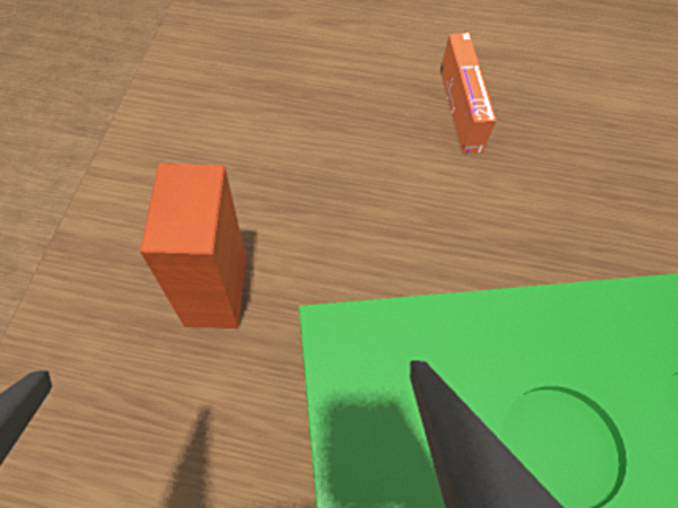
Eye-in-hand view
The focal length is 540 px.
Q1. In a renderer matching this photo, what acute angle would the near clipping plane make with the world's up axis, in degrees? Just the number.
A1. 61

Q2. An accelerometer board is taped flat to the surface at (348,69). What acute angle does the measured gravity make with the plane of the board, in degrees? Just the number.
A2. 90

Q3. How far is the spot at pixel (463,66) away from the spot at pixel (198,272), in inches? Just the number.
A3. 8

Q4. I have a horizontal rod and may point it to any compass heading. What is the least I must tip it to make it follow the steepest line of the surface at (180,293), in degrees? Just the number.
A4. 90

